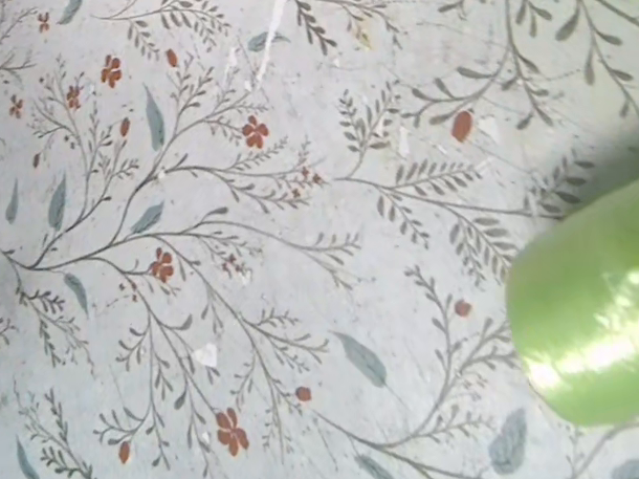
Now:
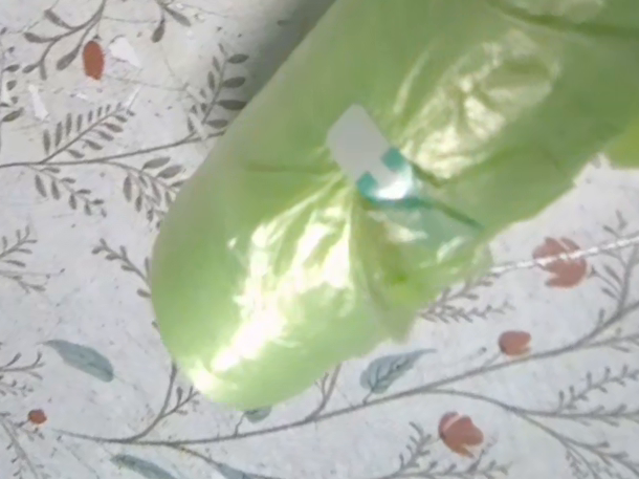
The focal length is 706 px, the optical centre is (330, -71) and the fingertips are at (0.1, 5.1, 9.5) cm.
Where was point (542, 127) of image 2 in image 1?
out of view
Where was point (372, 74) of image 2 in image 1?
out of view
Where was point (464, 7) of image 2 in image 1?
out of view
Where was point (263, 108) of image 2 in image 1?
[635, 195]
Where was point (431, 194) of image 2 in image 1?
out of view
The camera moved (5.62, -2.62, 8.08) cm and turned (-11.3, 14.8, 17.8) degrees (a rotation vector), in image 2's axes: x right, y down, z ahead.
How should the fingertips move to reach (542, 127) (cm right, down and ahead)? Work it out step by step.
Same point in image 1: out of view, so can't triangulate
Estimated depth ≈ 10.7 cm
Right of the camera ≈ 3.2 cm
Down from the camera ≈ 2.8 cm
Offset = (right, down, depth) − fingertips = (3.2, 2.8, 10.7) − (0.1, 5.1, 9.5) = (3.1, -2.3, 1.2) cm
Is that point where the fingertips would close? no
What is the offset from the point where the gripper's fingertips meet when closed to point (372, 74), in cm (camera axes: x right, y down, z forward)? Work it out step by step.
Same point in image 1: out of view, so can't triangulate
Estimated depth ≈ 12.0 cm
Right of the camera ≈ 0.7 cm
Down from the camera ≈ 2.3 cm
Offset = (right, down, depth) − fingertips = (0.7, 2.3, 12.0) − (0.1, 5.1, 9.5) = (0.6, -2.8, 2.5) cm
Is that point where the fingertips would close? no
